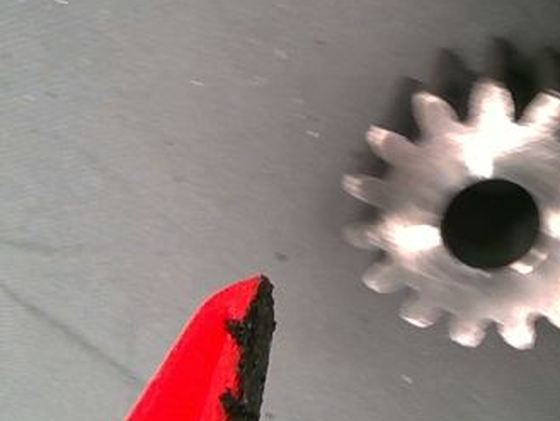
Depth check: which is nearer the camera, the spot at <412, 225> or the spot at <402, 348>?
Closer: the spot at <412, 225>
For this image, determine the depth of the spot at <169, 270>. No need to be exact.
Somewhere near 14 cm.
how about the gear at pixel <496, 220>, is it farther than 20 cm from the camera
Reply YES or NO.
NO.
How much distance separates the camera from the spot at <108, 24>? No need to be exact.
The camera is 12 cm from the spot at <108, 24>.
